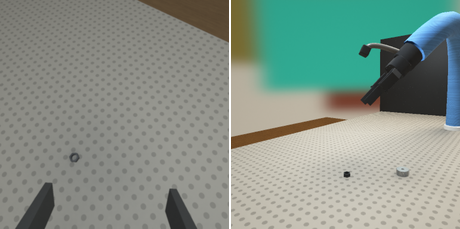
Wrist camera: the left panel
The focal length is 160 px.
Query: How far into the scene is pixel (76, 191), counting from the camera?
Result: I'd say 0.27 meters.
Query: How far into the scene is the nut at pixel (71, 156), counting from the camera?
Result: I'd say 0.30 meters.
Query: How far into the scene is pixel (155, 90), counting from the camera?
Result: I'd say 0.36 meters.
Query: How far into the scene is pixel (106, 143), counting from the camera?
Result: I'd say 0.31 meters.
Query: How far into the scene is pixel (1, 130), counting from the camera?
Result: I'd say 0.33 meters.
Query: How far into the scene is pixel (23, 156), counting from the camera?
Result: I'd say 0.31 meters.
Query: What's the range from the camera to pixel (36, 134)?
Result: Around 0.33 meters.
